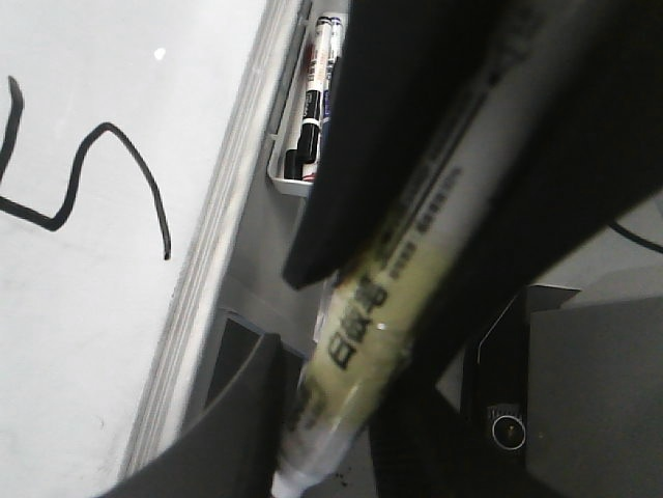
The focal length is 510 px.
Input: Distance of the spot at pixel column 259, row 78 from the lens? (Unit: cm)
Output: 27 cm
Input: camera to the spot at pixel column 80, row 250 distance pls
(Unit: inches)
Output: 8 in
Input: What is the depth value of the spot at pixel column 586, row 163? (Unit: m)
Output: 0.06 m
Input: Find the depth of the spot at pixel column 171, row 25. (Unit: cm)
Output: 25 cm
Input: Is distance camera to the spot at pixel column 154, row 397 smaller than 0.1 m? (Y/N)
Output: N
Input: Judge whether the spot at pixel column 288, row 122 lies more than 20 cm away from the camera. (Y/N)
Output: Y
